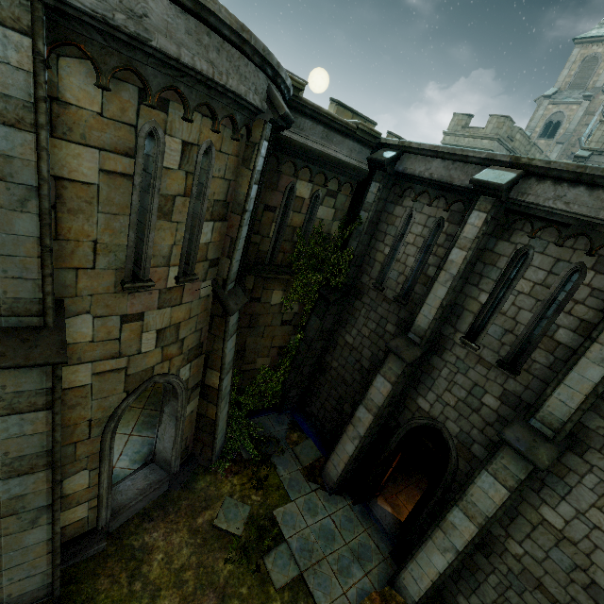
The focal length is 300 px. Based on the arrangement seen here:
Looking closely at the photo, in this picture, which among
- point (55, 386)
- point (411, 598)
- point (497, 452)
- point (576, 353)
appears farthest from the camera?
point (411, 598)

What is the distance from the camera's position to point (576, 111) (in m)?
34.3

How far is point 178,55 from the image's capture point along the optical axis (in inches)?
155

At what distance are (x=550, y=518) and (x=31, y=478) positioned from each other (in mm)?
9626

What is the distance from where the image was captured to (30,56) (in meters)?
3.13

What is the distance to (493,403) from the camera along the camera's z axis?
7.07 metres

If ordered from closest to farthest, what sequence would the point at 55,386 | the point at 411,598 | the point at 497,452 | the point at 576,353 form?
the point at 55,386 → the point at 576,353 → the point at 497,452 → the point at 411,598

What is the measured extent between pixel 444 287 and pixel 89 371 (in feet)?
25.8

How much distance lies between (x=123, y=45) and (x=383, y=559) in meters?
12.1

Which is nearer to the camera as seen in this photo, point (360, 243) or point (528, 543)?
point (528, 543)

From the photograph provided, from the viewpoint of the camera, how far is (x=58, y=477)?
5098 mm

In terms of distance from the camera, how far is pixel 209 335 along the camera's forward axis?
25.5 feet

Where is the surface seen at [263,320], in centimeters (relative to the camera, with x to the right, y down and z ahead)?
(-130, 63, 1029)

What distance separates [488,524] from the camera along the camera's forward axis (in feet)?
20.6

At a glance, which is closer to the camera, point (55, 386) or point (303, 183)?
point (55, 386)

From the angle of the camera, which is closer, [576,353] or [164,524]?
[576,353]

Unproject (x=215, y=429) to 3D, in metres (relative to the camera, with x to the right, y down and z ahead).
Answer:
(-2.46, 3.64, 8.60)

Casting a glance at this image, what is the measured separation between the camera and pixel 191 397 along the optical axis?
26.5 feet

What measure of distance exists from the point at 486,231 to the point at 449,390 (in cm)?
403

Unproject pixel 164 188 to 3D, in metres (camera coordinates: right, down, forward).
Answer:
(-2.23, -1.84, 4.90)

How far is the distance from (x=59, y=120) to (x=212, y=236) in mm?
3026

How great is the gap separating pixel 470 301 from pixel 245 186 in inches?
238

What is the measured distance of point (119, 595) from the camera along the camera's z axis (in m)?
6.30
